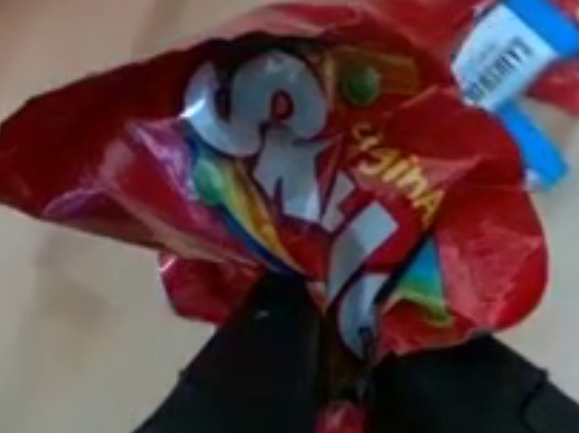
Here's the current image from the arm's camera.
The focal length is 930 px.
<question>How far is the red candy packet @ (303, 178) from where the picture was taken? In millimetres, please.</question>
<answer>About 100 millimetres.</answer>
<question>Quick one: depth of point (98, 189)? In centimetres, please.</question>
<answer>10.3 centimetres from the camera.</answer>
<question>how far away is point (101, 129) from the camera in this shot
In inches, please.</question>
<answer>Roughly 4.1 inches from the viewpoint.</answer>
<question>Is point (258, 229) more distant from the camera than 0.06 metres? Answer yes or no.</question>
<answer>Yes</answer>
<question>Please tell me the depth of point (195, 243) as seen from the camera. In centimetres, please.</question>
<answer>Approximately 10.4 centimetres.</answer>
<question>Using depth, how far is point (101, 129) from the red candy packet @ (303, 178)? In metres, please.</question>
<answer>Estimated: 0.024 metres.</answer>
